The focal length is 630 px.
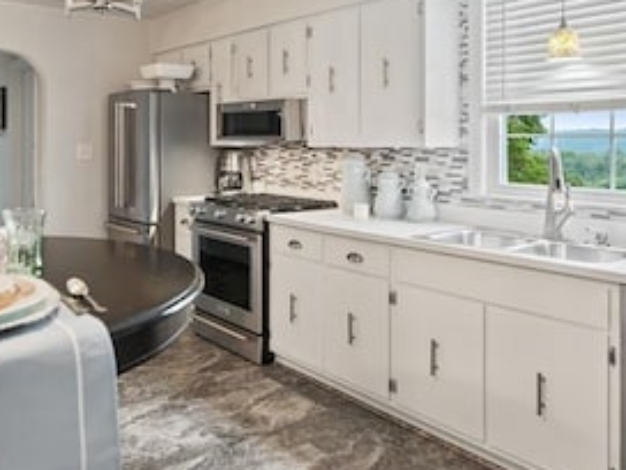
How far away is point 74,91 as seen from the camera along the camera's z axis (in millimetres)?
5090

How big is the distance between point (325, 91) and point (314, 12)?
520mm

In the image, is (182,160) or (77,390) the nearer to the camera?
(77,390)

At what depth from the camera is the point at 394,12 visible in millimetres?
3471

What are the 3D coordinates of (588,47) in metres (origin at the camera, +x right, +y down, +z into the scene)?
(1.23, -0.87, 2.99)

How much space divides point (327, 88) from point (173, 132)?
4.74 feet

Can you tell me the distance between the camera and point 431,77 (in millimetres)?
3408

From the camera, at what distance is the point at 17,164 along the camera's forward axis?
620 centimetres

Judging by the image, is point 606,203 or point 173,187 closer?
point 606,203

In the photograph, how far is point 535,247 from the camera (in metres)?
3.02

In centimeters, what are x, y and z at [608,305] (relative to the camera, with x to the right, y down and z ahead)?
(99, 22, 240)

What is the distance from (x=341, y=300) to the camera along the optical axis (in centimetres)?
341

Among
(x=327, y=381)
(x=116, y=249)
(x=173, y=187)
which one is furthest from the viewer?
(x=173, y=187)

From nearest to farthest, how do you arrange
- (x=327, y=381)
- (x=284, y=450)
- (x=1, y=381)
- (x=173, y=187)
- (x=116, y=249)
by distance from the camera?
(x=1, y=381), (x=116, y=249), (x=284, y=450), (x=327, y=381), (x=173, y=187)

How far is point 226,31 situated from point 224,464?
3.14 metres

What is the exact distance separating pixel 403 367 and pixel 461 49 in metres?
1.72

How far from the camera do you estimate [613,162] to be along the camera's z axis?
303 centimetres

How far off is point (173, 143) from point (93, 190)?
3.50ft

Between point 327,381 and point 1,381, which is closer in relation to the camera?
point 1,381

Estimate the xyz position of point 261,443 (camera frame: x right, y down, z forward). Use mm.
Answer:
(-255, 904, 2949)

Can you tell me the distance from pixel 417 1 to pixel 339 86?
0.71 meters

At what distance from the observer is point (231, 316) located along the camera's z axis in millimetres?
4060

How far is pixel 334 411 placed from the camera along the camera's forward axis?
11.0ft
